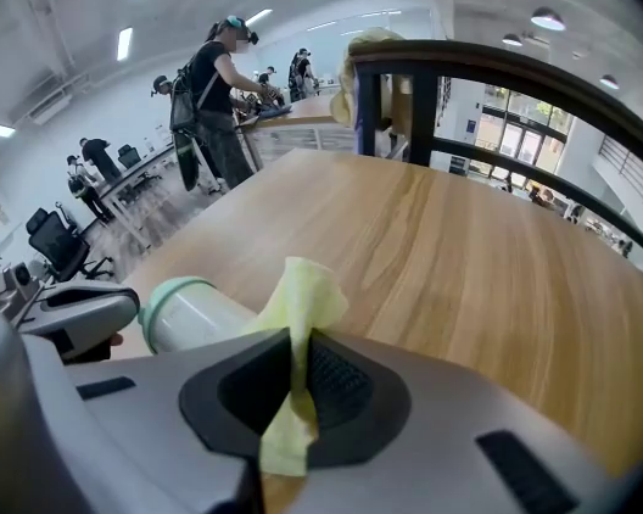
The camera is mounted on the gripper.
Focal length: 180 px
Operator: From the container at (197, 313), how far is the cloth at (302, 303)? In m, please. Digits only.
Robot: 0.093
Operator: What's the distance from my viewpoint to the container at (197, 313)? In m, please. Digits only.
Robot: 0.126
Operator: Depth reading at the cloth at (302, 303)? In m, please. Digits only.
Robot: 0.100
